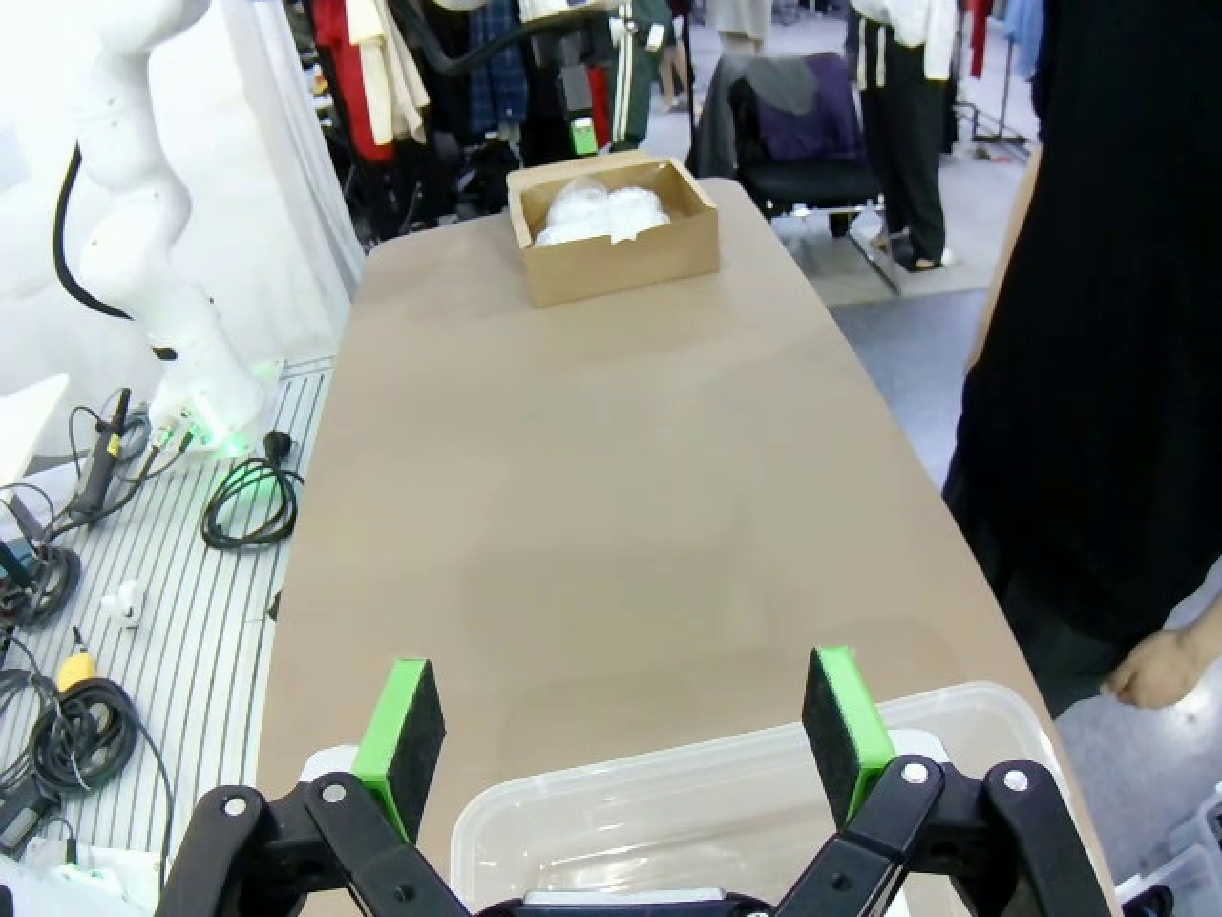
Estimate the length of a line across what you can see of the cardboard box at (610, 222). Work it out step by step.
Real size ≈ 23.6 cm
Endpoints: (517, 241), (710, 202)
Apparent size = √((710 - 517)² + (241 - 202)²) = 197 px
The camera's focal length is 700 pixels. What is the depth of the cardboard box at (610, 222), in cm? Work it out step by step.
Distance from the camera = focal length × real size / apparent size = 700 × 23.6 / 197 = 83.9 cm
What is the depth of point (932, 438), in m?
1.813
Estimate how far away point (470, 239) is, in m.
1.003
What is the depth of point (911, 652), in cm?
47.1
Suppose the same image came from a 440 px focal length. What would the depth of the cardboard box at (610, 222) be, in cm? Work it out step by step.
Distance from the camera = focal length × real size / apparent size = 440 × 23.6 / 197 = 52.7 cm
